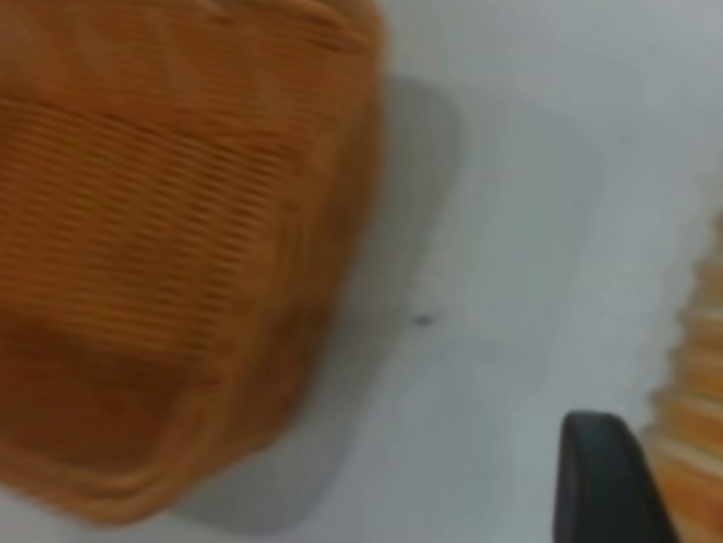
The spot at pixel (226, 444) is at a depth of 33.0 centimetres.
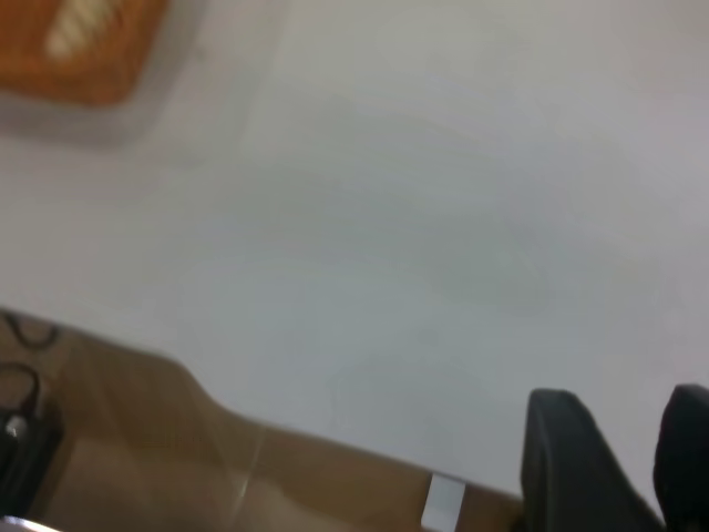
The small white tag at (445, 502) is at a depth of 42.3 centimetres.
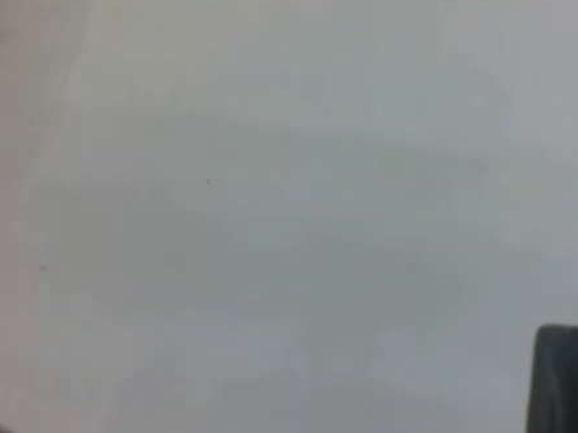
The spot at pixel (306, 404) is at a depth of 42.5 centimetres.
